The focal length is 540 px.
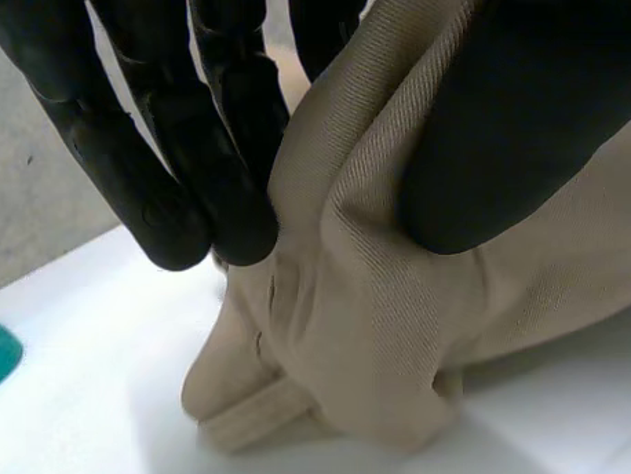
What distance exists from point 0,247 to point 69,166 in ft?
0.360

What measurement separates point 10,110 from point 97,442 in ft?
1.393

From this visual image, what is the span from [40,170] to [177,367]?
15.12 inches

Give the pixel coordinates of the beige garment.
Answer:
(375, 334)

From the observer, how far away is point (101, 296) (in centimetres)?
37.9

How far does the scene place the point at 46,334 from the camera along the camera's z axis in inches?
13.69

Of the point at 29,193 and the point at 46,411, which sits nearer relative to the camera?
the point at 46,411

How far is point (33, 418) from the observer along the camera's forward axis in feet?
0.855

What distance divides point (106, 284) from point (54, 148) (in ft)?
0.750

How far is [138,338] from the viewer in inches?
11.92

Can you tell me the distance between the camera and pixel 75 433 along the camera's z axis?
0.785ft

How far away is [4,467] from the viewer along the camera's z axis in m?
0.232

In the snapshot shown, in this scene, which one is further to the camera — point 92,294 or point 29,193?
point 29,193

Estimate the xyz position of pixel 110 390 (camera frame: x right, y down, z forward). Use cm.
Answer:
(-10.2, 7.6, 26.3)

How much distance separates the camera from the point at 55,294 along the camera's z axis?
42.9cm

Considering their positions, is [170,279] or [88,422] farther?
[170,279]

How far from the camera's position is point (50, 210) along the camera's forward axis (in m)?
0.564

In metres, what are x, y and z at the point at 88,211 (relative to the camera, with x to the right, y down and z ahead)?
(-0.244, -0.027, 0.581)
